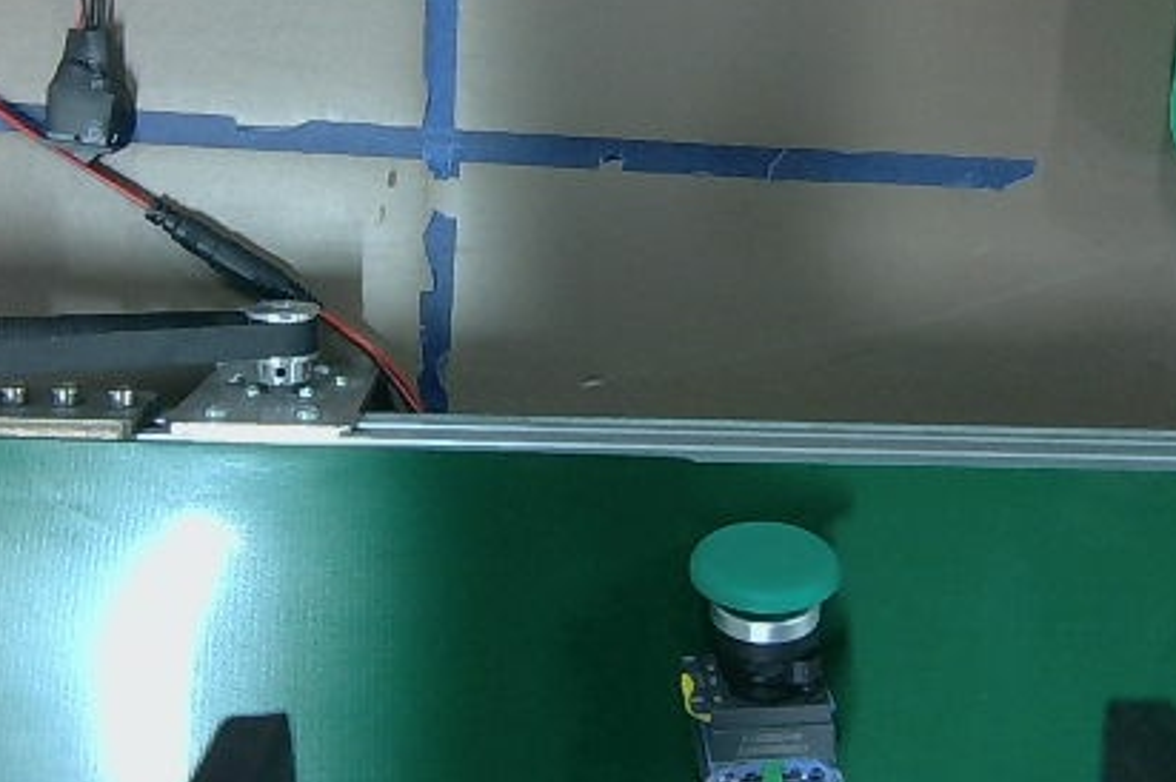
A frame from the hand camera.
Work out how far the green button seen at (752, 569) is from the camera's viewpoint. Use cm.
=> 34.1cm.
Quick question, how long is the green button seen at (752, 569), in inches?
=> 1.5in.
